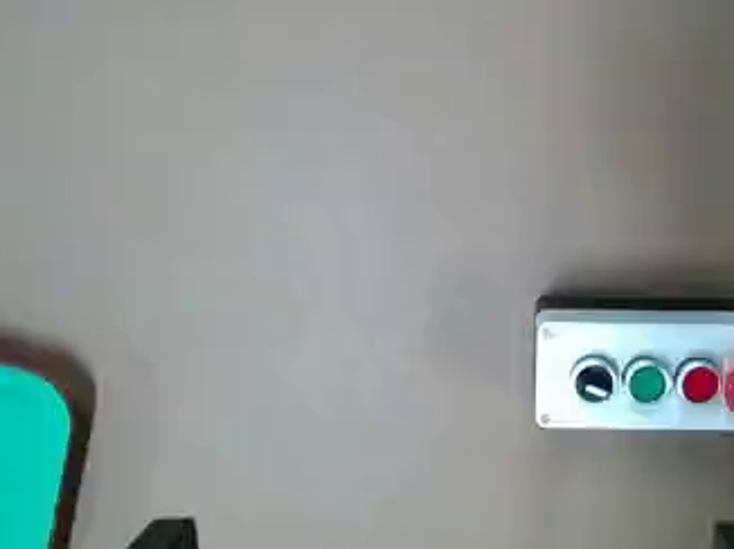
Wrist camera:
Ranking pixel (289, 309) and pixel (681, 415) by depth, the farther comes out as pixel (289, 309).
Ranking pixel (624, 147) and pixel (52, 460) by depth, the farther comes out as pixel (52, 460).
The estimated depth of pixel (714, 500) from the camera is 61.8 cm.
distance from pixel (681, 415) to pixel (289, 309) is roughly 28.1 cm
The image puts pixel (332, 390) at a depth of 64.8 cm.
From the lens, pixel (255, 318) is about 64.6 cm away.
